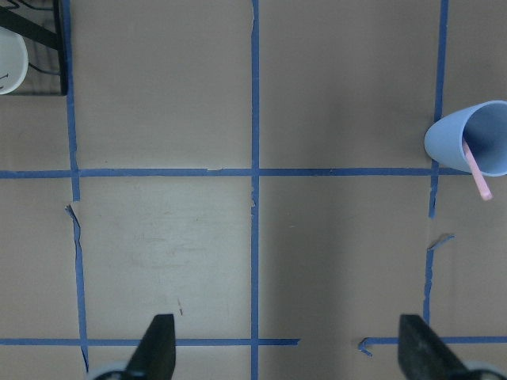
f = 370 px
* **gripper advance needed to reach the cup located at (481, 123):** 29.4 cm
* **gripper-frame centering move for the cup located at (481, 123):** 25.5 cm right / 10.7 cm up
